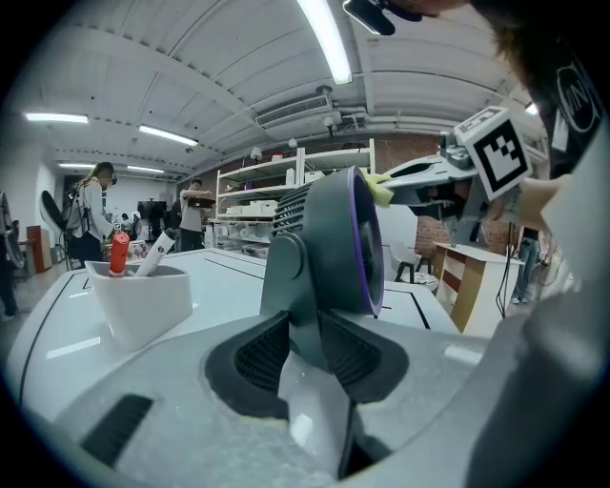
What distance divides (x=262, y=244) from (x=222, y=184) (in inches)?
74.75

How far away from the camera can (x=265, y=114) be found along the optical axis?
6.195 feet

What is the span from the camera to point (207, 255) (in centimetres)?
47.8

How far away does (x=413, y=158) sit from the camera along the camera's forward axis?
185.9 centimetres

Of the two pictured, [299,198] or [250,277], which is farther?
[250,277]

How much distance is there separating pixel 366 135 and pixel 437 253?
2293mm

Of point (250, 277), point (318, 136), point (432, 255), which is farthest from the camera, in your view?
point (318, 136)

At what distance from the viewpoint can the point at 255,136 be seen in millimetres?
2877

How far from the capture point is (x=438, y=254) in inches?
67.55

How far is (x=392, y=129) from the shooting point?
5.716 ft

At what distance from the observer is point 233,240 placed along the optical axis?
106.13 inches

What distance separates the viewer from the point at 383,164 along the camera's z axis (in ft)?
6.802

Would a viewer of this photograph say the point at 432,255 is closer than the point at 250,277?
No

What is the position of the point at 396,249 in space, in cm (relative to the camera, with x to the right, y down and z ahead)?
(95.2, 8.2, 133.3)

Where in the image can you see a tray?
(143, 297)

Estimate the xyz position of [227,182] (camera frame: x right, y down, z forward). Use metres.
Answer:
(-1.793, -1.377, 3.016)

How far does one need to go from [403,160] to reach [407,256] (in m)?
1.794

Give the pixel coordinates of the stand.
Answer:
[310, 285]
